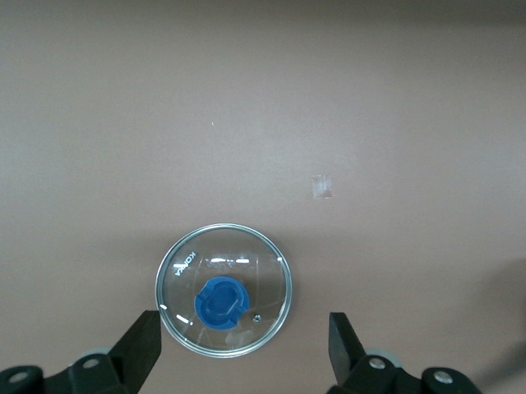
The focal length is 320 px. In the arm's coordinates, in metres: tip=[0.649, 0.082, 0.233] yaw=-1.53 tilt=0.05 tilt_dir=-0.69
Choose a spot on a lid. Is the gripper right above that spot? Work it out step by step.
Lid: pixel (223, 283)
Where the gripper would land: (250, 240)
Offset right in the image ≈ -0.031 m
Offset up in the image ≈ -0.040 m
Image right, in the arm's axes = (cos(yaw), sin(yaw)) = (cos(-1.53), sin(-1.53)) = (0.041, -0.999)
Image up, in the arm's axes = (-sin(yaw), cos(yaw)) = (0.999, 0.041)
Move = offset right × image right + offset up × image up = -0.031 × (0.041, -0.999) + (-0.040) × (0.999, 0.041) = (-0.041, 0.029) m
Target = tip + move = (0.649, 0.082) + (-0.041, 0.029) = (0.608, 0.111) m
Distance to move = √((-0.041)² + 0.029²) = 0.050 m
Lined up (within 0.02 m)? 0.050 ≥ 0.02, so no
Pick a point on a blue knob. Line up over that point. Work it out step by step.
Blue knob: pixel (222, 301)
Where the gripper would land: (250, 240)
Offset right in the image ≈ -0.034 m
Offset up in the image ≈ -0.061 m
Image right, in the arm's axes = (cos(yaw), sin(yaw)) = (cos(-1.53), sin(-1.53)) = (0.041, -0.999)
Image up, in the arm's axes = (-sin(yaw), cos(yaw)) = (0.999, 0.041)
Move = offset right × image right + offset up × image up = -0.034 × (0.041, -0.999) + (-0.061) × (0.999, 0.041) = (-0.062, 0.031) m
Target = tip + move = (0.649, 0.082) + (-0.062, 0.031) = (0.587, 0.113) m
Distance to move = √((-0.062)² + 0.031²) = 0.069 m
Lined up to begin with (within 0.02 m)? 0.069 ≥ 0.02, so no
